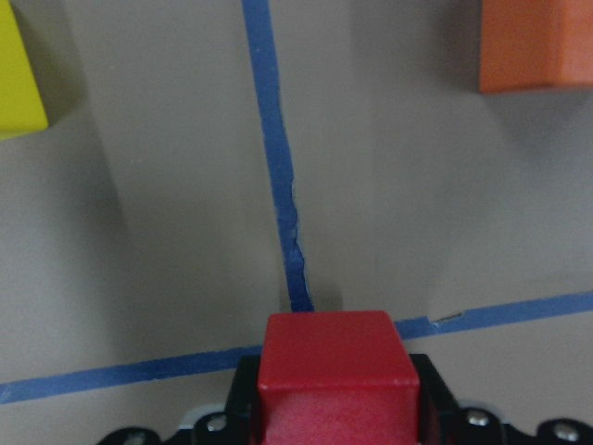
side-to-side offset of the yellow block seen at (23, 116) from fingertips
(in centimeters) Relative to the jaws, the side-to-side position of the yellow block seen at (23, 116) is 10.8 centimeters to the left.
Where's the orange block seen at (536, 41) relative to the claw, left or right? Relative to the gripper, the orange block seen at (536, 41) is on the right.
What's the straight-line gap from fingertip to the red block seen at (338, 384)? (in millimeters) The distance separating the red block seen at (338, 384) from the fingertips is 33 millimeters.
